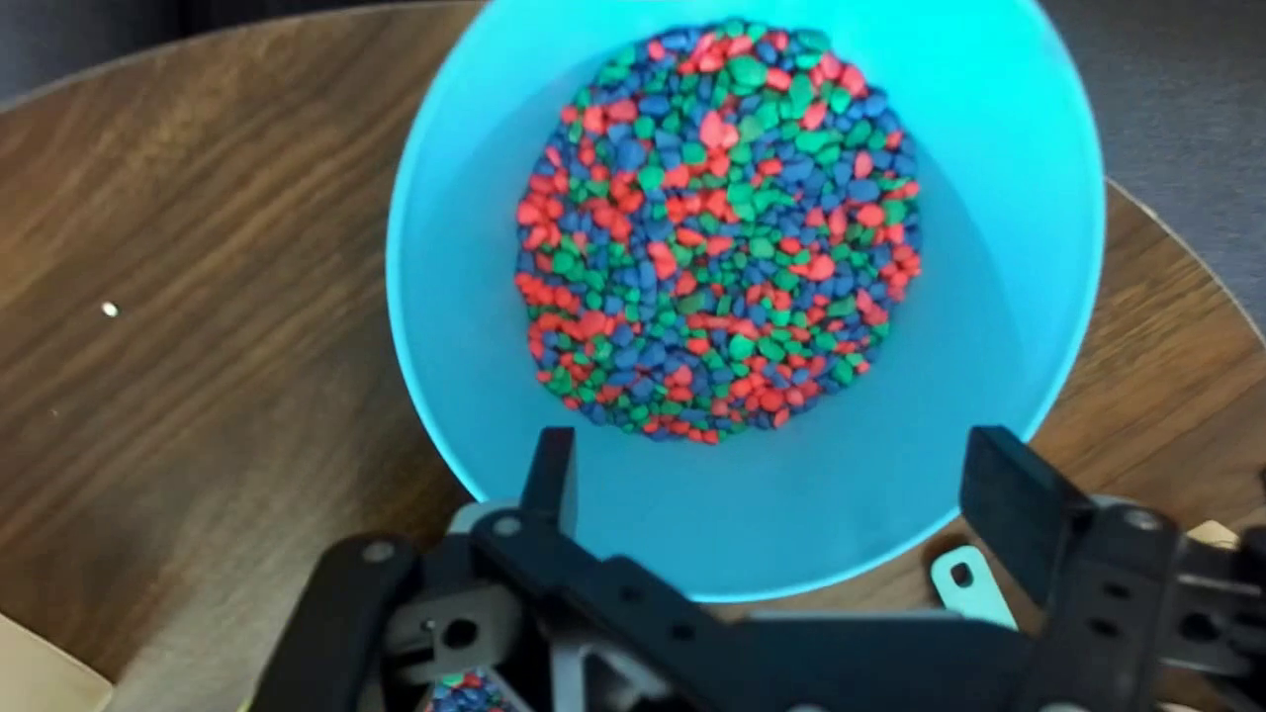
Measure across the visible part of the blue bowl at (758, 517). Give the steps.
Physical span: about 17.6 cm
Edges: (388, 301), (1093, 301)
Apparent span = 1093 - 388 = 705 px
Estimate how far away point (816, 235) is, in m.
0.229
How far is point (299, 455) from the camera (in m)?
0.253
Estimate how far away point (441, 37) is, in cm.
20.8
